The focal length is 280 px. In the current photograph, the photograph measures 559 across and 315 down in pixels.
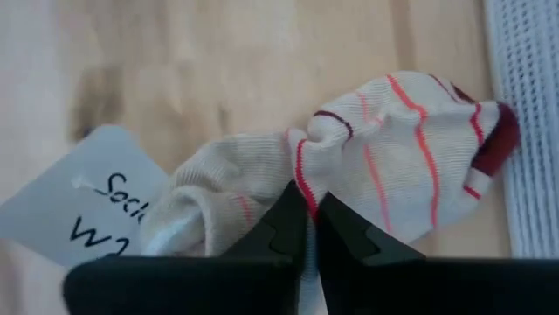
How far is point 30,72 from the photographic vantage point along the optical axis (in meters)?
0.105

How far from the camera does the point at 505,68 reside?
13.8 cm

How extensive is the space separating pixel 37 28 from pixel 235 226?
0.104 m

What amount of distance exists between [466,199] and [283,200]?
0.309 feet

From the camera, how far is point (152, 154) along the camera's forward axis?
116 mm

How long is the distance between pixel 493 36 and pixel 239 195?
15.0 centimetres

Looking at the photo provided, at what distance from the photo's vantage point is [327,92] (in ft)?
0.432

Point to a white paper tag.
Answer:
(96,201)

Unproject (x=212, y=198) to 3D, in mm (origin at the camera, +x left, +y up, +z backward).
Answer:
(23, -14, -102)

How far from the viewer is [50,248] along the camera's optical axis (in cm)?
10.4

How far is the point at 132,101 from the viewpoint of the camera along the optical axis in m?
0.114

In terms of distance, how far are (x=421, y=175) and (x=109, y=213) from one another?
127 mm

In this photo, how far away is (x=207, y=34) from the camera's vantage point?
4.71 inches

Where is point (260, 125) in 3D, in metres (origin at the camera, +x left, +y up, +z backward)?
(0.008, 0.015, -0.127)

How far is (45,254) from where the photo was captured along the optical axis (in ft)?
0.342
